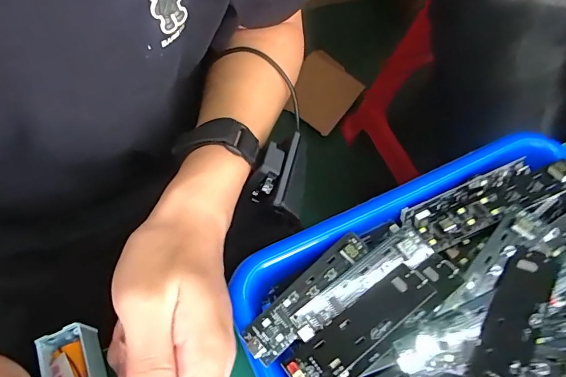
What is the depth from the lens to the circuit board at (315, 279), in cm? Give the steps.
Edge pixels: (250, 353), (365, 242)
True span parallel to the image plane ≈ 9.5 cm
Apparent span = √((365 − 250)² + (353 − 242)²) = 160 px
Focal length ≈ 390 px
Distance = focal length × true span / apparent span = 390 × 9.5 / 160 = 23.2 cm
